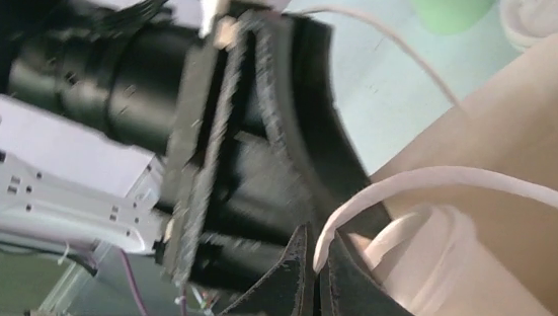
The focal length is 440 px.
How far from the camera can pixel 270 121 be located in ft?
0.470

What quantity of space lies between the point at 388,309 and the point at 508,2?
0.524 metres

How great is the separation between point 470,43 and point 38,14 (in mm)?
515

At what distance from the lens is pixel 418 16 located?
0.620 m

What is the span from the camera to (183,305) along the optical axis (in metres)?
0.700

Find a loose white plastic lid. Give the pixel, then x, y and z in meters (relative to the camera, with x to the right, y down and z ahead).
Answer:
(546,4), at (0.301, -0.173, 0.470)

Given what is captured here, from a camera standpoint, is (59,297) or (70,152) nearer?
(70,152)

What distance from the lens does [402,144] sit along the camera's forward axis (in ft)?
1.831

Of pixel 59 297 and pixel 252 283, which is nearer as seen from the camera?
pixel 252 283

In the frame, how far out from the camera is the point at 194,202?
0.153 meters

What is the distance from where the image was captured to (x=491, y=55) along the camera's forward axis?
1.726 feet

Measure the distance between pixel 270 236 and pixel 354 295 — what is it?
8.0 centimetres

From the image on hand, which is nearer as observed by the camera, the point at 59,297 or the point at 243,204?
the point at 243,204

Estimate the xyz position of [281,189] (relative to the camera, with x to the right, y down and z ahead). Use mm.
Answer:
(1, 12, 157)

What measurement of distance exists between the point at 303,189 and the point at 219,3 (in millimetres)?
71

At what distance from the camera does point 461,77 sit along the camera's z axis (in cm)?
54.1

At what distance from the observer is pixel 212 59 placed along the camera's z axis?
0.158 meters

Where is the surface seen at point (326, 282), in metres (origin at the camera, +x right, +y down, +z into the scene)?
(0.010, 0.027, 0.093)
